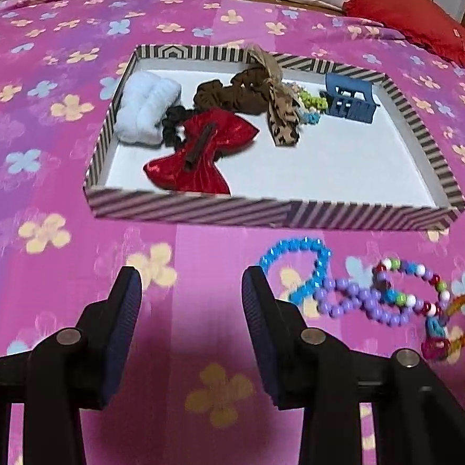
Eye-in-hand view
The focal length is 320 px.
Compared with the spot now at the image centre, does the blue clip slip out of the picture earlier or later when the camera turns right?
Later
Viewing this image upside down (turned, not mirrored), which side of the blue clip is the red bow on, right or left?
Right
